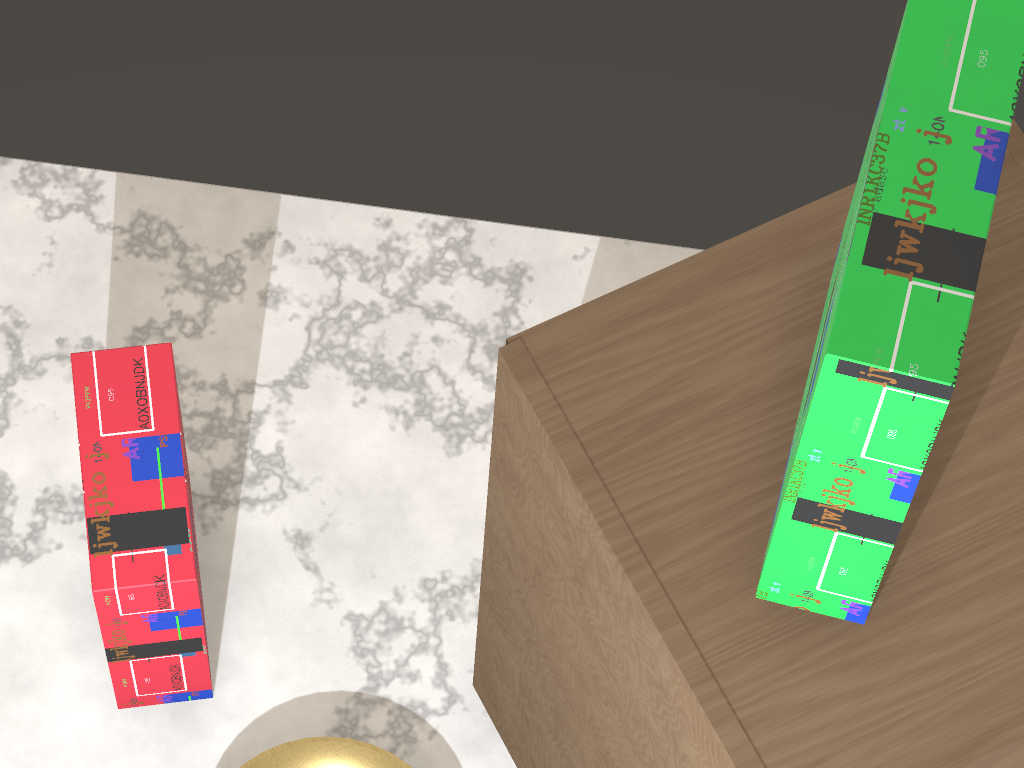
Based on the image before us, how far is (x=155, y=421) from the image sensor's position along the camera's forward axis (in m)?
1.926

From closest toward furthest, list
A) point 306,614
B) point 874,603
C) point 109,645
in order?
point 874,603 < point 109,645 < point 306,614

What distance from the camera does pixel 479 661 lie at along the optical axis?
202.5cm

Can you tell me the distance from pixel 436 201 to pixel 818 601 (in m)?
1.543

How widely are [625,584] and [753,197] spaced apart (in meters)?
1.523

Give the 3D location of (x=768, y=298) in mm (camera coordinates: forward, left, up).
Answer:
(1646, -133, 44)

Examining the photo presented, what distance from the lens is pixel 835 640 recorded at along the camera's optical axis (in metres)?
1.566

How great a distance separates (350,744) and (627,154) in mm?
1174

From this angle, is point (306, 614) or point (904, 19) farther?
point (306, 614)

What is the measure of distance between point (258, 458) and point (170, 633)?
0.219m

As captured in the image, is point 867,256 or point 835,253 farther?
point 835,253

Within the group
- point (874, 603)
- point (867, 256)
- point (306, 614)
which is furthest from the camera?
point (306, 614)

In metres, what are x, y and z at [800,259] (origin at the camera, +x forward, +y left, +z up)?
(1.656, -0.151, 0.065)

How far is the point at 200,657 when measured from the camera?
6.562 ft

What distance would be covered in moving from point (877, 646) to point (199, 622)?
0.532m

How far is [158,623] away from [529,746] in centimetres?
24.6

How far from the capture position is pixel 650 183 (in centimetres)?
307.5

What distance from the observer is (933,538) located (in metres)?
1.591

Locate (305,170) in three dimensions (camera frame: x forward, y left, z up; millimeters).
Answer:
(3067, 200, 206)

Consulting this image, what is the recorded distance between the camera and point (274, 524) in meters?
2.124

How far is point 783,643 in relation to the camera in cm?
156.4

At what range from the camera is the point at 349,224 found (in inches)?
87.57
